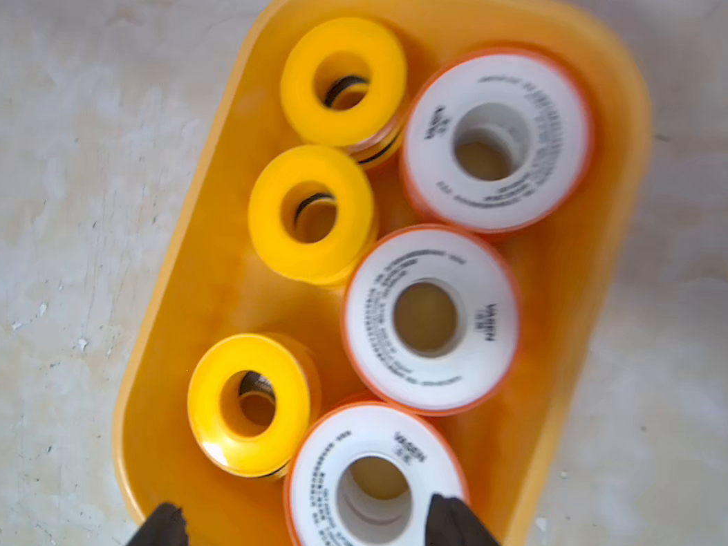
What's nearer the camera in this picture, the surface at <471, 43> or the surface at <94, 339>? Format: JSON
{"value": "surface at <471, 43>"}
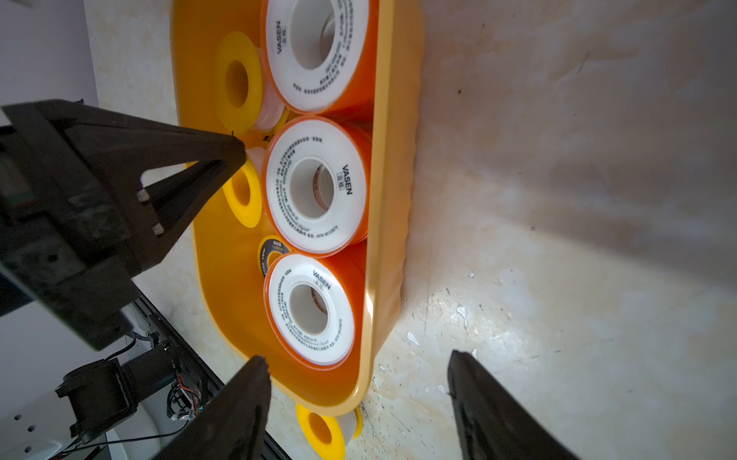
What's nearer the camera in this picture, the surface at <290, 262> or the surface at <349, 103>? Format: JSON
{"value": "surface at <349, 103>"}
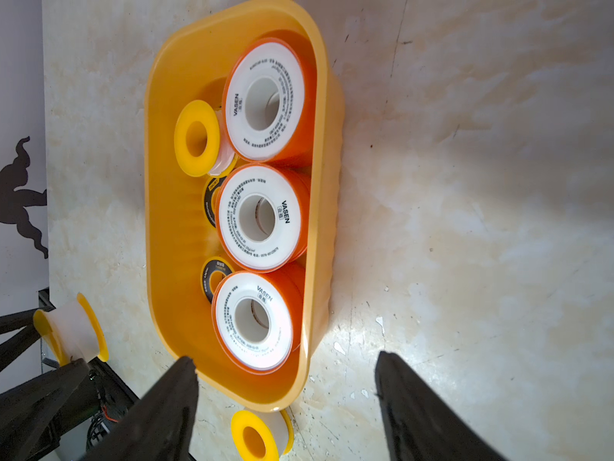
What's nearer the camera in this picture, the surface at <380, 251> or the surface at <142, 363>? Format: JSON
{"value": "surface at <380, 251>"}
